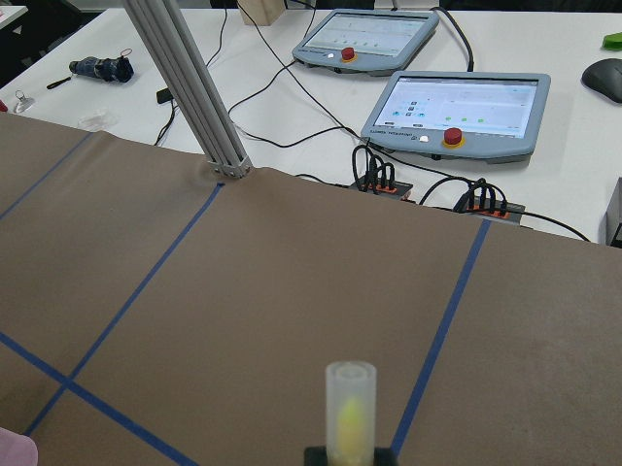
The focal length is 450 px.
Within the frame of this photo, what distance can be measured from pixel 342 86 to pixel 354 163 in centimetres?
30.0

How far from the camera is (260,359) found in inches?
20.58

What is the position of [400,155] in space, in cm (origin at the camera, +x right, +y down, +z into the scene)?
(16.3, -13.8, 81.6)

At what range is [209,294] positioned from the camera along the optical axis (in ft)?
1.981

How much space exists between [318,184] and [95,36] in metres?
1.393

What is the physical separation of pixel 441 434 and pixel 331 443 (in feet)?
1.063

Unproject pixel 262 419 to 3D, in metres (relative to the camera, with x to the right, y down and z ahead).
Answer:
(-0.051, 0.201, 0.477)

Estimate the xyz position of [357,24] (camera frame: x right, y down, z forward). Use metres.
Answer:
(0.115, -0.520, 1.125)

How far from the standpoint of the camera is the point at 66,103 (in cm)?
133.9

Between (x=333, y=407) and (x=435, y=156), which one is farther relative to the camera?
(x=435, y=156)

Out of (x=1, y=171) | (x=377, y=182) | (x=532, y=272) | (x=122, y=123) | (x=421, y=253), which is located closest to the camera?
(x=532, y=272)

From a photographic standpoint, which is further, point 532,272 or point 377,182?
point 377,182

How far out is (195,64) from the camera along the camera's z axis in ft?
1.847

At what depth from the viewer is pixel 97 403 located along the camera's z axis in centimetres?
54.1

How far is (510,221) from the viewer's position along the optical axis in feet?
2.063

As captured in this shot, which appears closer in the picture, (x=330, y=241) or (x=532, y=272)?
(x=532, y=272)

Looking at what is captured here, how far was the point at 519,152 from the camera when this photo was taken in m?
0.712

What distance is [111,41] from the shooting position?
1.560m

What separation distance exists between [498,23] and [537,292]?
0.783 meters

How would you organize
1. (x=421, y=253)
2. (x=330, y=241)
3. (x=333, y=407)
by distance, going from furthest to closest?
(x=330, y=241), (x=421, y=253), (x=333, y=407)

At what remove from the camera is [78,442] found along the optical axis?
0.515 m

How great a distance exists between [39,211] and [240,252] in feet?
1.491

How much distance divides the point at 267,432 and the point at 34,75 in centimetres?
160.3
